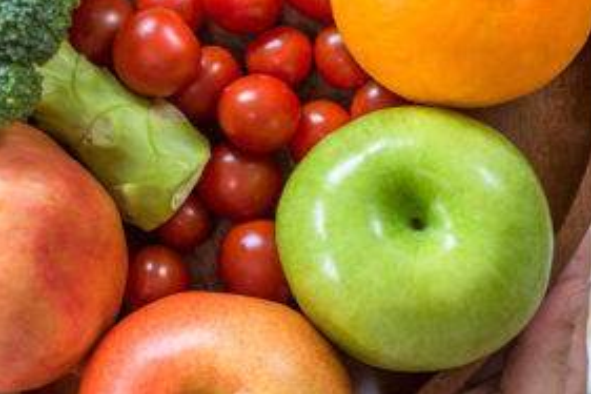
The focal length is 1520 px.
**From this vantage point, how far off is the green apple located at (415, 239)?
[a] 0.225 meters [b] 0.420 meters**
b

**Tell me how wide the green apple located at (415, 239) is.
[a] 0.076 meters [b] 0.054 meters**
a

